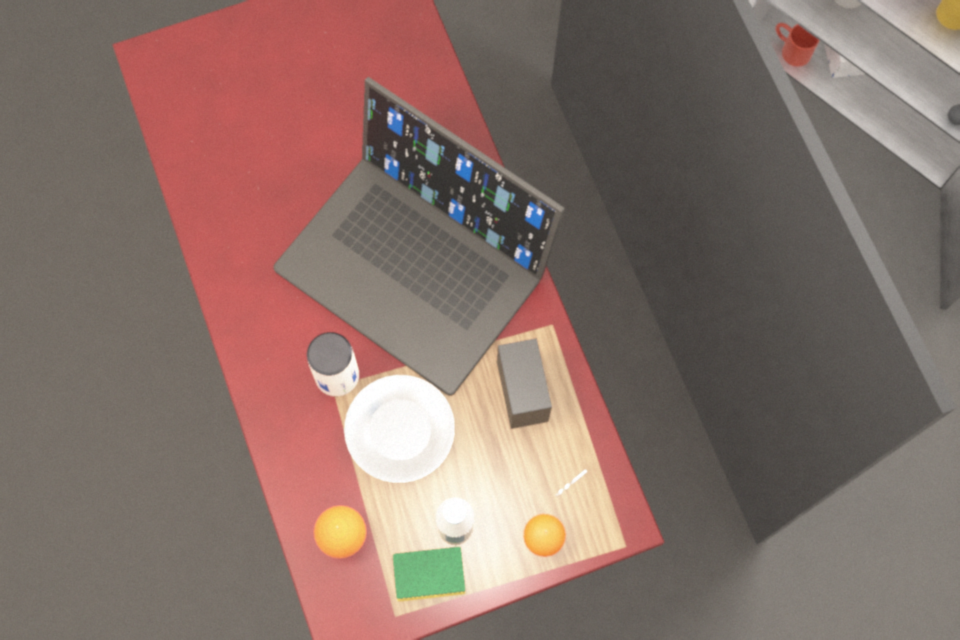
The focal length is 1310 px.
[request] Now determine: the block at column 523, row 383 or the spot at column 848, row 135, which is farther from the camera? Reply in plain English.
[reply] The spot at column 848, row 135 sits farther back.
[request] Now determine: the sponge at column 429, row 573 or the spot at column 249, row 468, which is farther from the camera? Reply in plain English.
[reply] The spot at column 249, row 468 sits farther back.
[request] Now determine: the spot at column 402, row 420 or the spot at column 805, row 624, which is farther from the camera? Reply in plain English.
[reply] The spot at column 805, row 624 sits farther back.
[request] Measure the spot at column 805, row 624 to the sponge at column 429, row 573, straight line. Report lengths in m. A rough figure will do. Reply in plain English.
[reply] About 1.0 metres.
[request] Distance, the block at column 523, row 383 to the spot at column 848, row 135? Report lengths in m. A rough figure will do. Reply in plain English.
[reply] The distance is about 1.4 metres.
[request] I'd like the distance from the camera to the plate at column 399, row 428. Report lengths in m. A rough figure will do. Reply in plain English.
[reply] About 2.0 metres from the camera.
